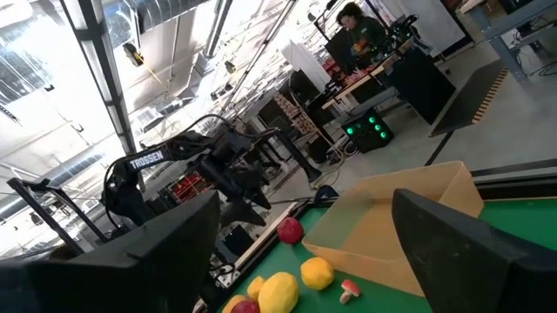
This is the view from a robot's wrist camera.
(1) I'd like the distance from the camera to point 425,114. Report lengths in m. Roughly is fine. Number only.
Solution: 3.1
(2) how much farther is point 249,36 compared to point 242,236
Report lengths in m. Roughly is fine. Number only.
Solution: 2.3
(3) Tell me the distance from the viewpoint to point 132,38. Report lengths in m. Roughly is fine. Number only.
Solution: 2.9
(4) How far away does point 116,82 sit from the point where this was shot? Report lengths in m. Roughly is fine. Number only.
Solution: 2.8
